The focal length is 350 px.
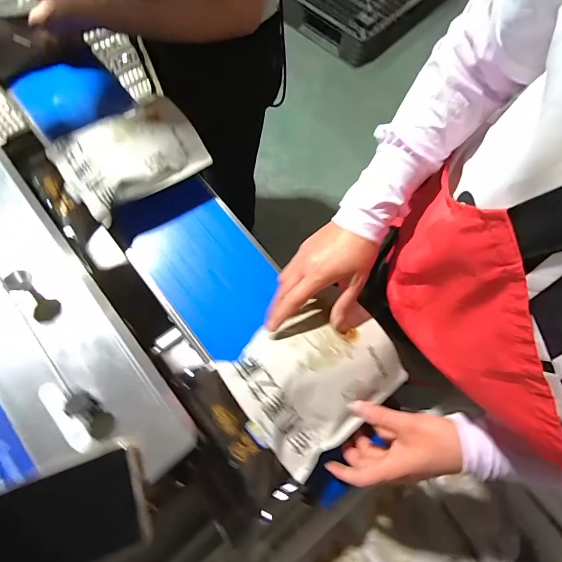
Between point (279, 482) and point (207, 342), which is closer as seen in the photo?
point (279, 482)

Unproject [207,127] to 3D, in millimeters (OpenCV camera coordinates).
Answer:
(-184, -384, 874)

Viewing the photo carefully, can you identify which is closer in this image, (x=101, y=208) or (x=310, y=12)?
(x=101, y=208)

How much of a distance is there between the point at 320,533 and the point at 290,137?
1484 mm

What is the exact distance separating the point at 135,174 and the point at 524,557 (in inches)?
30.97

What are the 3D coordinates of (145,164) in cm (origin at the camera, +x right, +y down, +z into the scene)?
(-17.2, -14.8, 44.4)

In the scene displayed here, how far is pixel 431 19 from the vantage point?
203.3cm

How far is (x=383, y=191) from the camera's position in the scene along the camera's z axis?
0.35 metres

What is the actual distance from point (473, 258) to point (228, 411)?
0.27 metres

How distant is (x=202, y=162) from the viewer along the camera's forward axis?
0.47 m

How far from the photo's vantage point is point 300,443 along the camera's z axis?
1.209 feet

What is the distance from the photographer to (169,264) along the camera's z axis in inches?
18.38

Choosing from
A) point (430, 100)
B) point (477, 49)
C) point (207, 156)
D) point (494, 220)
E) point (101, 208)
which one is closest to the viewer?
point (494, 220)

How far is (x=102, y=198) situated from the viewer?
1.408ft

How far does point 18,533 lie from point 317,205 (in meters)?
1.42

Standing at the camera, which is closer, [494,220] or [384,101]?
[494,220]

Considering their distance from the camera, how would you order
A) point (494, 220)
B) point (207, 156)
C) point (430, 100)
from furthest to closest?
point (207, 156), point (430, 100), point (494, 220)

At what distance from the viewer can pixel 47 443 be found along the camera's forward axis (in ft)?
0.90

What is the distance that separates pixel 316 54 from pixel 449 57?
1.86 meters

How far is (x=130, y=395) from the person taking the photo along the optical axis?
0.30 metres

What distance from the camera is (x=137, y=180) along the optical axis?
0.44 m

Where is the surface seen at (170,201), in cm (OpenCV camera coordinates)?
(-15.9, -11.5, 50.2)

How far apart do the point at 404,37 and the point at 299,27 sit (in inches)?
23.66
